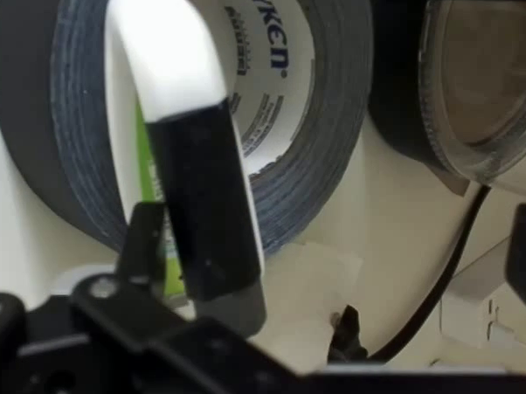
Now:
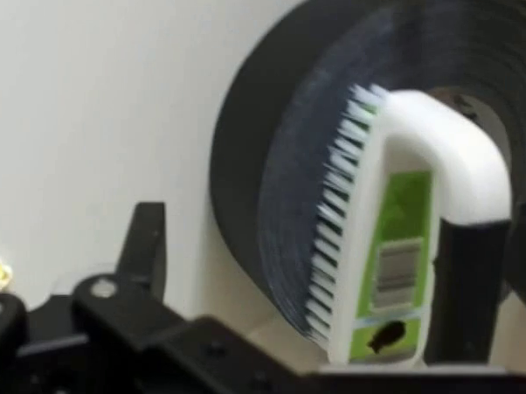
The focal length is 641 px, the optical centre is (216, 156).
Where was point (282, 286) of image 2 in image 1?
[119, 225]
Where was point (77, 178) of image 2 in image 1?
out of view
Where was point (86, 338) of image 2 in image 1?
on the gripper
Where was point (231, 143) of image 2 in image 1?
[16, 91]
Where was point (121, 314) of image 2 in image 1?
on the gripper
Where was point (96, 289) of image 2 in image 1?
on the gripper
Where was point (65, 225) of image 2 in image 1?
out of view
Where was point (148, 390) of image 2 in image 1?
on the gripper
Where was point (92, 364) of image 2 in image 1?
on the gripper
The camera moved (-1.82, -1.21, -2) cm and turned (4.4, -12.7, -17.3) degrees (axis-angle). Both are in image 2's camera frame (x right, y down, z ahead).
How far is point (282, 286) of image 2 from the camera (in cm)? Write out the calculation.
Same point in image 1: (119, 225)
Lens distortion: small
With the camera's turn undone = (119, 225) rotated by (-4.4, 12.7, 17.3) degrees = (236, 263)
Shift in x = 236 - 282 = -46 px
Pixels from centre = 236 - 216 = 20 px
Depth = (focal length × move right - pixels from centre × move ahead) / shift = (641 × (-1.82) - 20 × (-2)) / (-46) = (-1166.62 - (-40)) / (-46) = -1126.62 / (-46) = 24.5 cm
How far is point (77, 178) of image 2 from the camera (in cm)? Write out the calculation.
Same point in image 1: out of view, so can't triangulate
Estimated depth ≈ 24.7 cm
